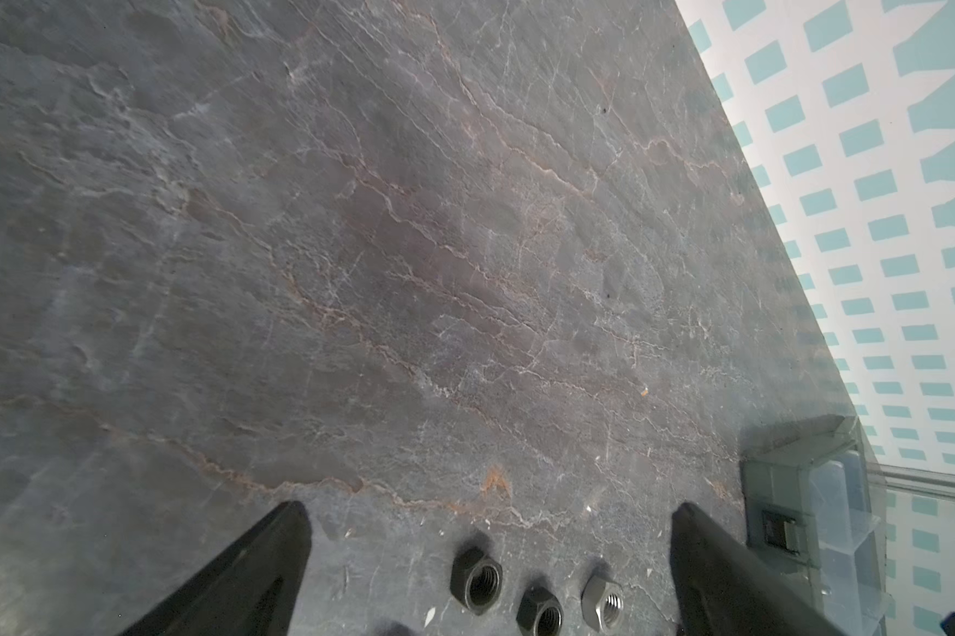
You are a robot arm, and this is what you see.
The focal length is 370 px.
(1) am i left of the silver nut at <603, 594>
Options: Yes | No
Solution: Yes
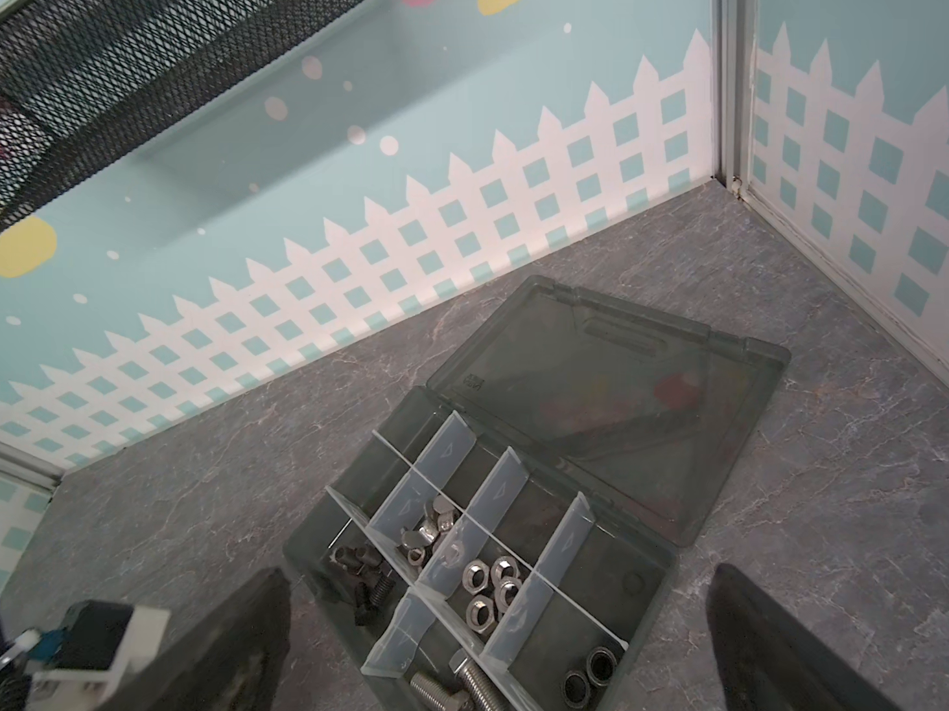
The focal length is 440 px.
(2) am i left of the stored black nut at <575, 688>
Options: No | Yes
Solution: Yes
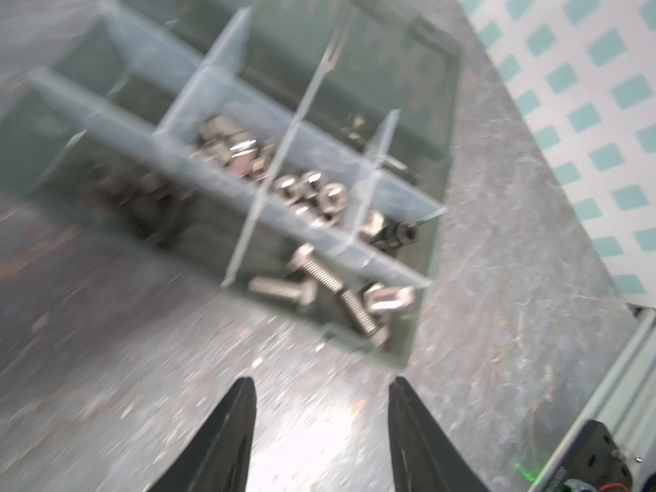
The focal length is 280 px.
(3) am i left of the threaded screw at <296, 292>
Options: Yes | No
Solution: No
